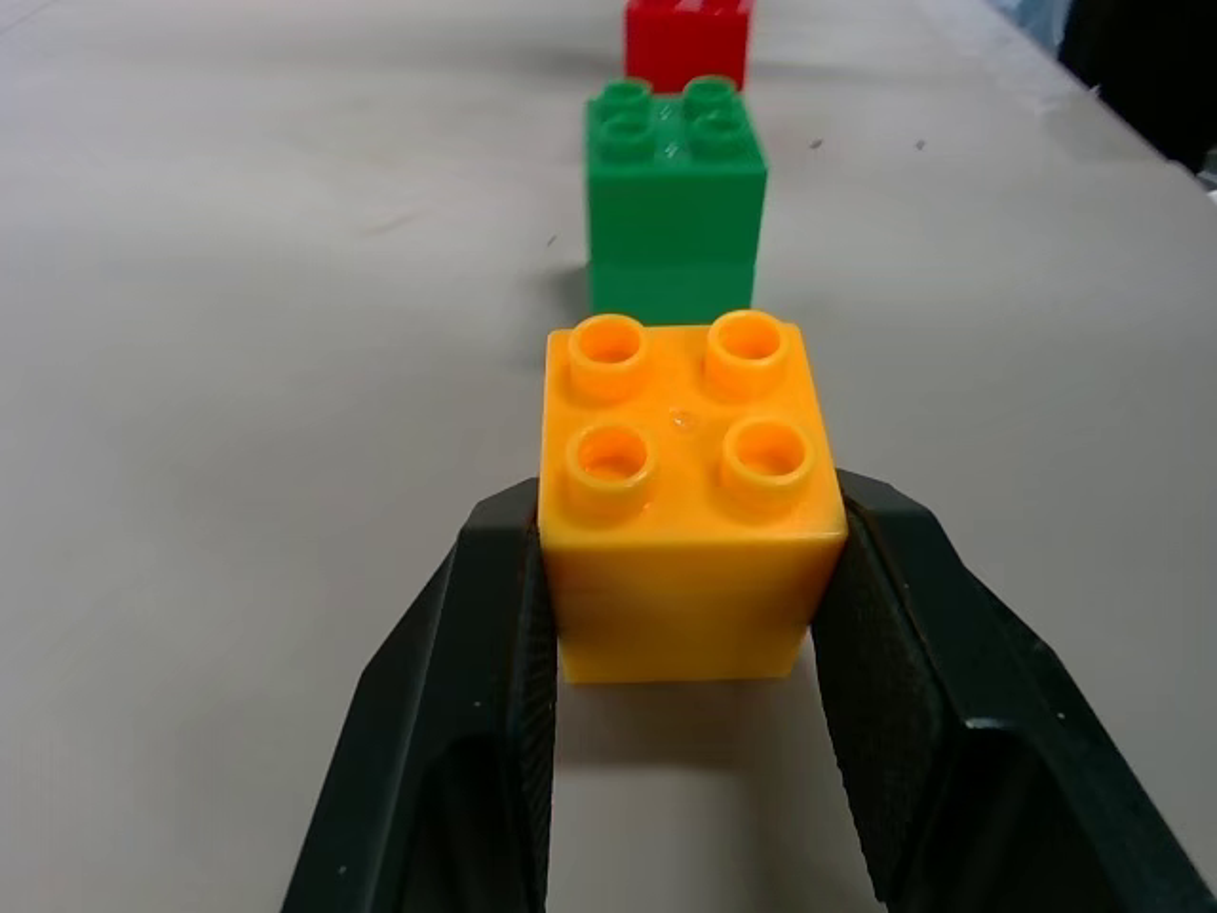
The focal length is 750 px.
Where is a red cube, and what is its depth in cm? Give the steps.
Location: (677, 38)
Edge pixels: (626, 46), (746, 46)
Size in pixels = 746 - 626 = 120 px
Real size: about 3.1 cm
Depth = focal length * real size / size in pixels = 750 * 3.1 / 120 = 19.4 cm
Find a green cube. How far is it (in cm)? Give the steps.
Location: (677, 170)
Edge pixels: (589, 204), (763, 197)
Size in pixels = sqrt((763 - 589)^2 + (204 - 197)^2) = 174 px
Real size: about 2.9 cm
Depth = focal length * real size / size in pixels = 750 * 2.9 / 174 = 12.5 cm
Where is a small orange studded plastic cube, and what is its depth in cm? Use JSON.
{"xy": [691, 522], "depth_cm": 7.7}
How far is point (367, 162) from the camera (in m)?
0.193
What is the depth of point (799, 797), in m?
0.081
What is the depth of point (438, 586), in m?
0.072
